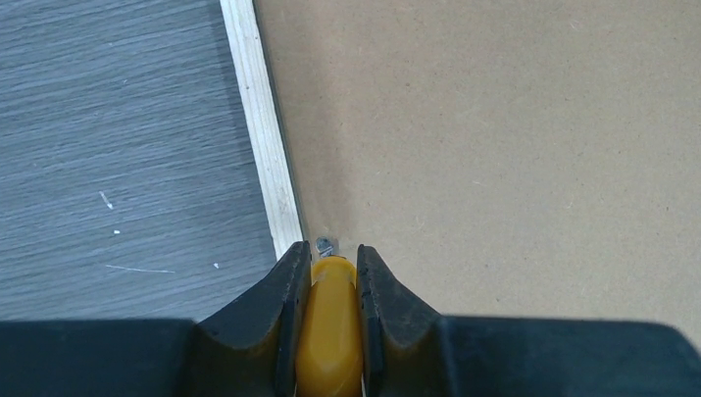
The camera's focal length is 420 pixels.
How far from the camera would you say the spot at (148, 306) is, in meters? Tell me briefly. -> 0.228m from the camera.
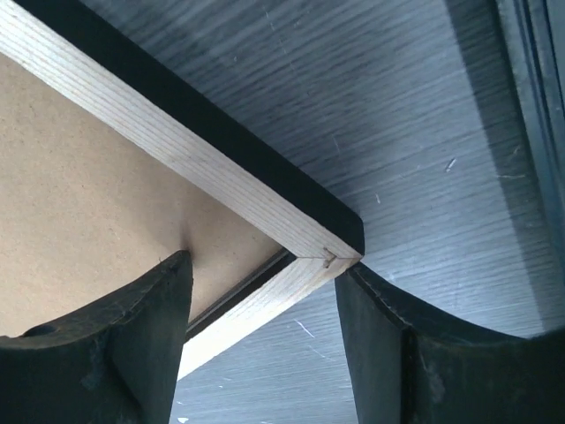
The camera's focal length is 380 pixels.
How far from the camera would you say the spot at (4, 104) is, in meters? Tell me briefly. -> 0.119m from the camera.
